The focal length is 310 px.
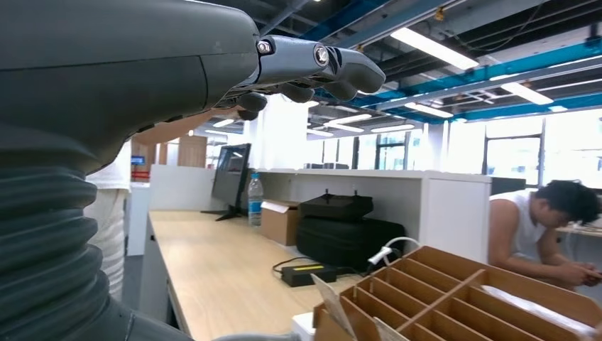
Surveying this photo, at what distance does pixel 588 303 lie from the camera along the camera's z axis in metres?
0.246
